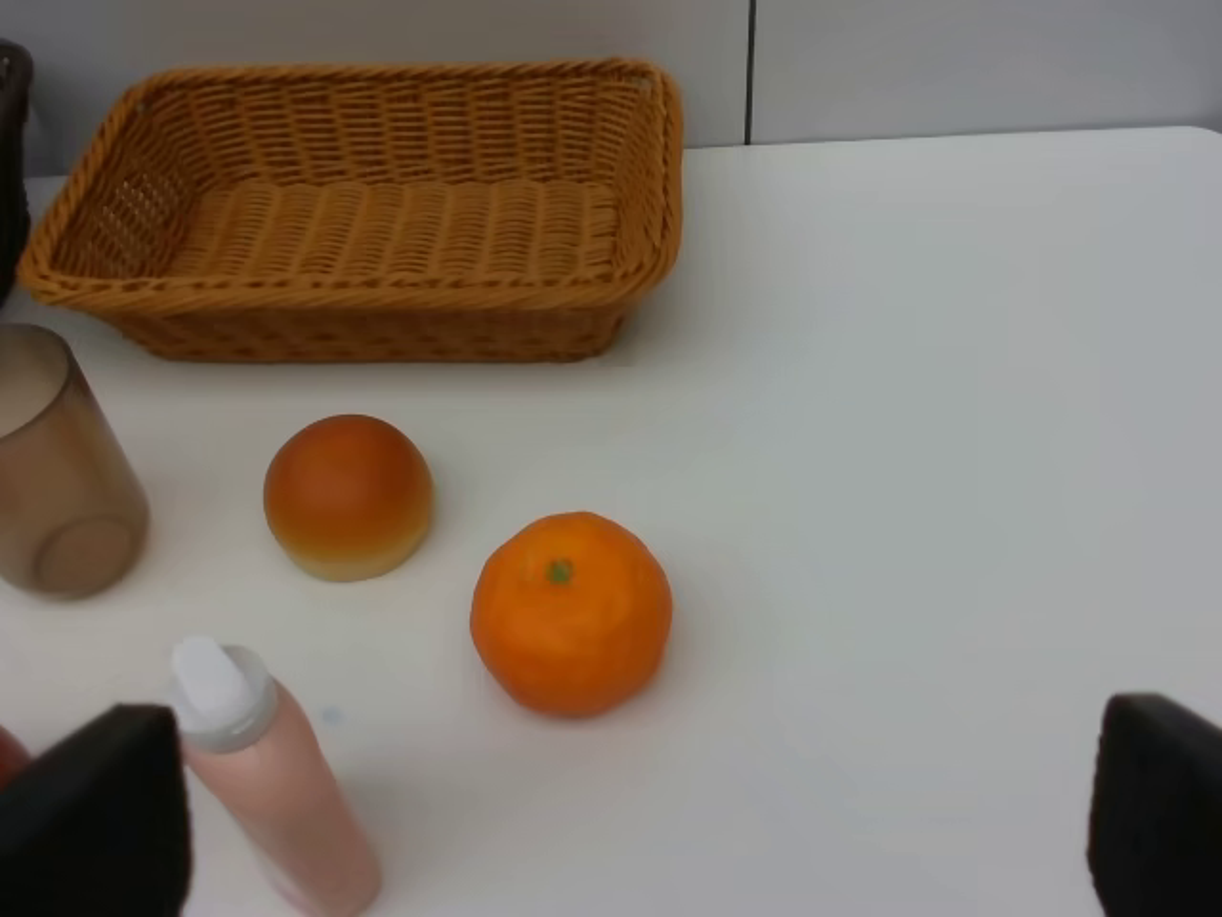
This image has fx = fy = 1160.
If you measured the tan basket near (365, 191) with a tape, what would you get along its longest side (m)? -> close to 0.299 m
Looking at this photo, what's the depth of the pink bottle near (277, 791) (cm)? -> Somewhere near 32.5 cm.
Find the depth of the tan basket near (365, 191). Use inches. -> 25.7 in, roughly.
